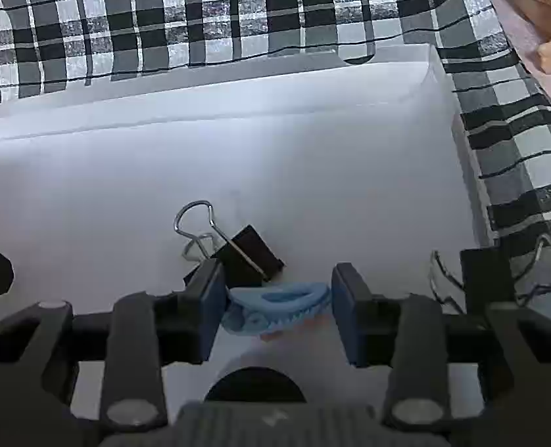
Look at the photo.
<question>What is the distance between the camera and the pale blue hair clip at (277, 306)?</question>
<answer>15.6 cm.</answer>
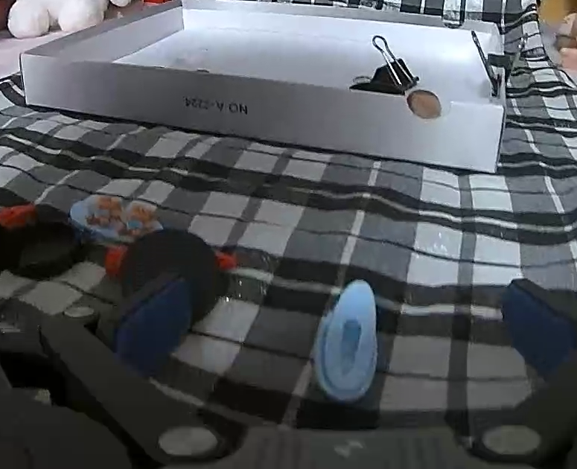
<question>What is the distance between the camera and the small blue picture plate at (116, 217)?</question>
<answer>21.2 cm.</answer>
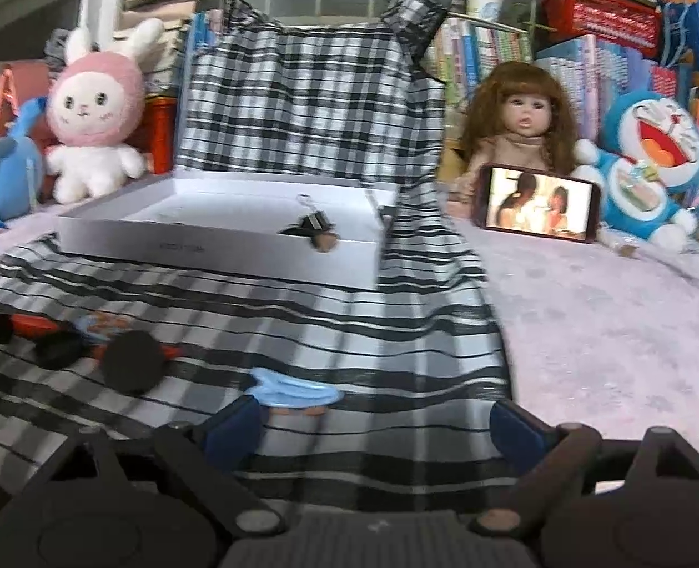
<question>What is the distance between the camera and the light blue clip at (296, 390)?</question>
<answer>18.8 cm.</answer>
